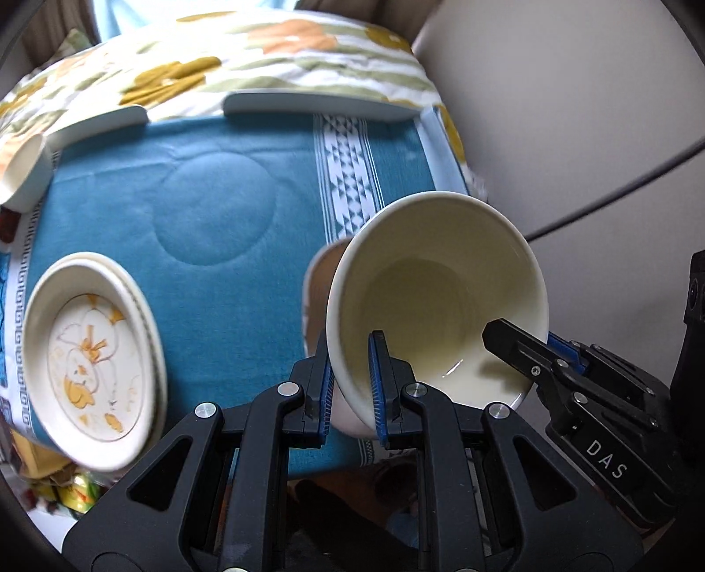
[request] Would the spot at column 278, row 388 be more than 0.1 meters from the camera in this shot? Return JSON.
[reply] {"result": false}
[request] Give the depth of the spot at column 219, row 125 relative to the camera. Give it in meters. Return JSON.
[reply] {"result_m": 0.260}
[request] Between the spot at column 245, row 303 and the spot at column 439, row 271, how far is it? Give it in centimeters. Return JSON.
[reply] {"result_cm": 16.0}
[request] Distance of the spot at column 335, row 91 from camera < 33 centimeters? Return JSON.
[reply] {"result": false}
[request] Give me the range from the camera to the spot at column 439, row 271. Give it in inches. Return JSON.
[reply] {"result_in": 5.6}
